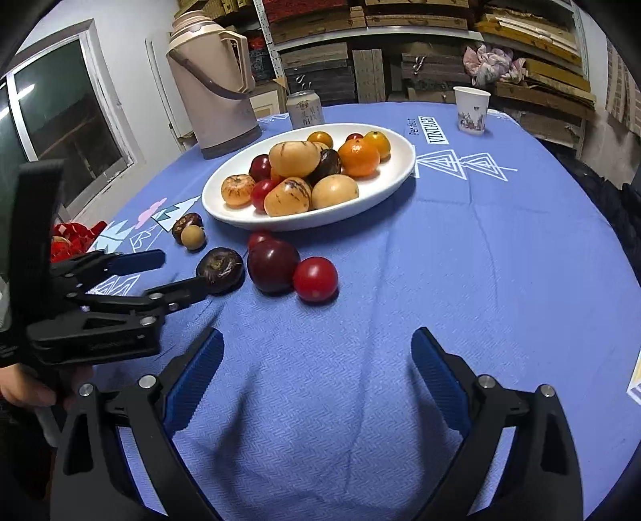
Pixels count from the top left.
What's the depth to the red tomato at [315, 279], in meters?
Answer:
0.159 meters.
Estimate the camera's range to the point at [453, 128]. (in meters)
Answer:
0.364 meters.
I'd like the distance from the camera to the point at [436, 388]. (in meters)
Answer:
0.082 meters.
does the point at [367, 223] sit closer to the lens than the point at [435, 344] does
Answer:
No.
Quick one: depth of the point at [454, 186], in meters?
Answer:
0.234 meters.
What distance separates the point at [173, 273] from the camera, in meters?
Answer:
0.233 meters.
Camera distance of the point at [454, 283], in meters?
Answer:
0.157 meters.
